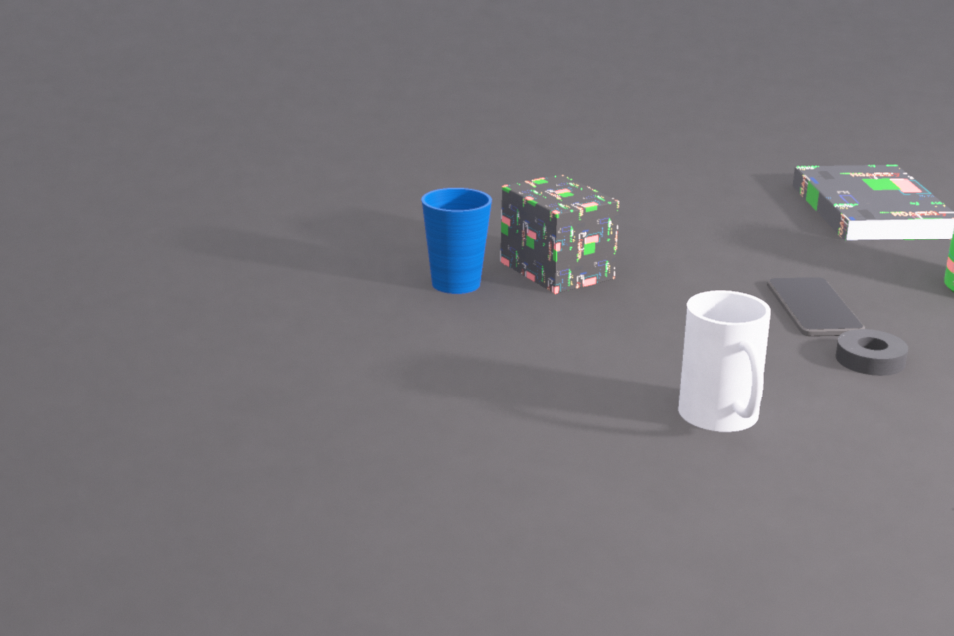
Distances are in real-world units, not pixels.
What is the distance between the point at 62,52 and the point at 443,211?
1.384 m

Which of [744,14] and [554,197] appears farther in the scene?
[744,14]

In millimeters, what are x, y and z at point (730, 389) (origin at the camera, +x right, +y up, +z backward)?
(235, -66, -1244)

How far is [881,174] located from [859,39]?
3.298ft

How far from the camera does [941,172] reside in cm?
198.5

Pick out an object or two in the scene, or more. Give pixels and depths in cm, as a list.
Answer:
- cup (456,237): 151.1 cm
- mug (723,361): 123.3 cm

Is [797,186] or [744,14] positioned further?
[744,14]

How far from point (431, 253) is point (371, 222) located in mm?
243

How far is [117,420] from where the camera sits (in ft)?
4.153

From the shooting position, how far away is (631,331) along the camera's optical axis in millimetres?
1464

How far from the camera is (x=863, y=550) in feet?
3.570

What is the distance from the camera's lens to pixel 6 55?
2.558 meters

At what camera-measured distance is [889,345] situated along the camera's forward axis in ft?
4.581

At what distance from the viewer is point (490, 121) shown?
219.4 centimetres

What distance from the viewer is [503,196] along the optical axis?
1601 mm

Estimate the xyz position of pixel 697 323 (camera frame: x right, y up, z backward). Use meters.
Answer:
(0.202, -0.005, -1.235)

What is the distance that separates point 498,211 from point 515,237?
0.214 meters

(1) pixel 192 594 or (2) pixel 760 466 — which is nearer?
(1) pixel 192 594
